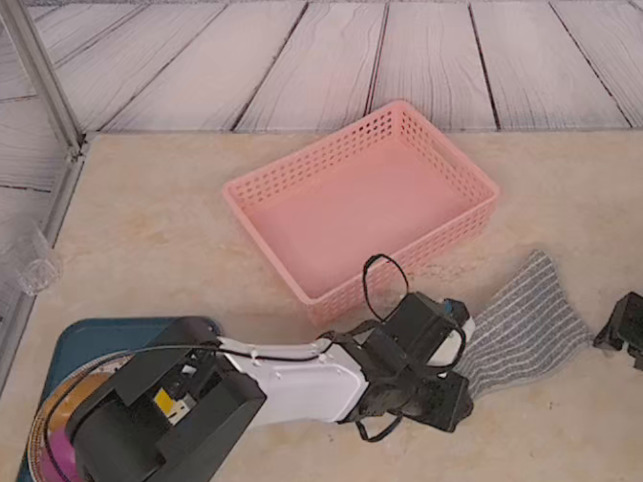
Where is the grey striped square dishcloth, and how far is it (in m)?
(524, 319), 0.930 m
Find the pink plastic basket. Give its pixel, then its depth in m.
(388, 185), 1.143 m
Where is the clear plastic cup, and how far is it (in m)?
(16, 249), 1.043 m
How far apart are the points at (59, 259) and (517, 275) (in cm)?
66.6
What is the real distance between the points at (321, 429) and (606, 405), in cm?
36.5
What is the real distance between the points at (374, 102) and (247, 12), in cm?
26.1
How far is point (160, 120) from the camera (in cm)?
125.8
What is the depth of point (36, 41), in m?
1.11
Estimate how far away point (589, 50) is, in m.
1.15
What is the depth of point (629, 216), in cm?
113.0
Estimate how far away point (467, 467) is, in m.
0.87
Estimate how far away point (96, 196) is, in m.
1.16
